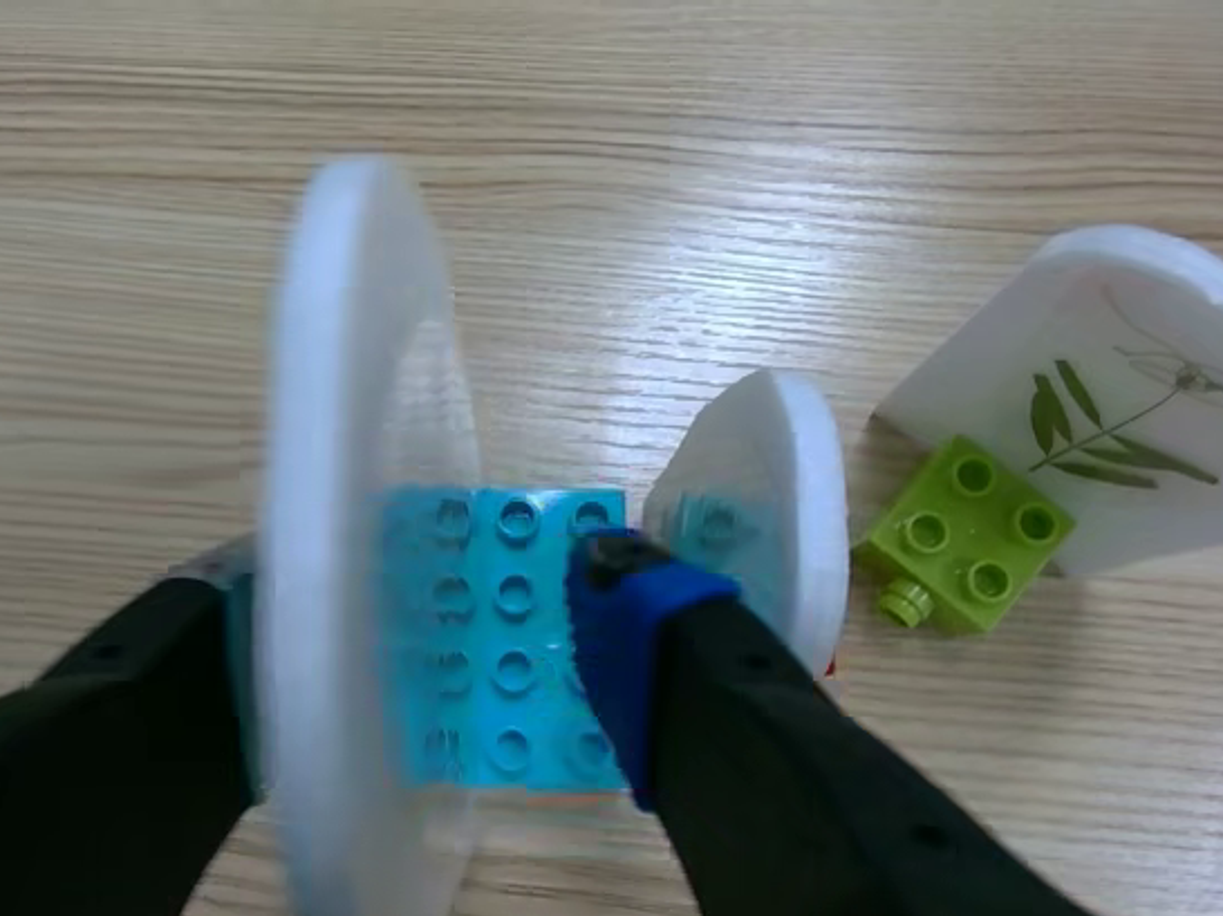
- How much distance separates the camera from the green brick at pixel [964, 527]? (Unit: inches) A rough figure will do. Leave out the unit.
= 8
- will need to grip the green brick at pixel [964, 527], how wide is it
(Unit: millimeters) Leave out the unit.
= 33
